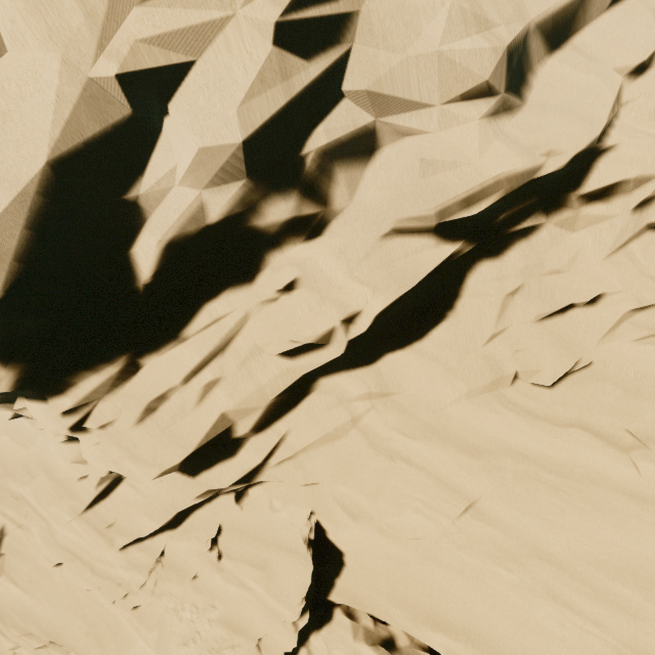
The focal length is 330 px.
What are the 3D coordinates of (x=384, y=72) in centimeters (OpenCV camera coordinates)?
(83, -372, 477)

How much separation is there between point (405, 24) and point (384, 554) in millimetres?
11309

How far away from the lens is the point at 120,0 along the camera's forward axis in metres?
3.91

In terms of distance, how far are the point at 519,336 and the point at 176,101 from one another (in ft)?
27.6

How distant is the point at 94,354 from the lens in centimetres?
671

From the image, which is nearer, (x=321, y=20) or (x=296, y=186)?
(x=321, y=20)

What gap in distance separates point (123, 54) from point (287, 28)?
6.82 ft

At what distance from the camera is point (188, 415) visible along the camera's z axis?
763 cm

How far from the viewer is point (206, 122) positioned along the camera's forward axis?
4.62 meters

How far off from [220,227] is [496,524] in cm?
945

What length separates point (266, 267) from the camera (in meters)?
6.84

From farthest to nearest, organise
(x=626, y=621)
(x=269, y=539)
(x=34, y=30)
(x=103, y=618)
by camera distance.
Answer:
(x=103, y=618) → (x=269, y=539) → (x=626, y=621) → (x=34, y=30)

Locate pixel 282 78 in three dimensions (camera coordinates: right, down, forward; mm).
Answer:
(-615, -3445, 4527)

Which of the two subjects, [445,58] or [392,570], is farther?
[392,570]

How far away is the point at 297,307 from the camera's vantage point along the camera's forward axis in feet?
22.3

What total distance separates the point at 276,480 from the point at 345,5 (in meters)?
10.4

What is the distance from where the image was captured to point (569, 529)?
7.83 metres

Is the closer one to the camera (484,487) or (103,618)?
(484,487)

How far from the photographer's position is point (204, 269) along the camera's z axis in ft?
21.3

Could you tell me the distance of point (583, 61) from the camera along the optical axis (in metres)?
6.06

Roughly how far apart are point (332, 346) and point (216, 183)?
12.9 ft

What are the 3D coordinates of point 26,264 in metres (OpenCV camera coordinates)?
(-4.48, -0.93, 4.86)

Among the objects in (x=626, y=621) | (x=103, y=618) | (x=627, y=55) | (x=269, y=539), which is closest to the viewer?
(x=627, y=55)
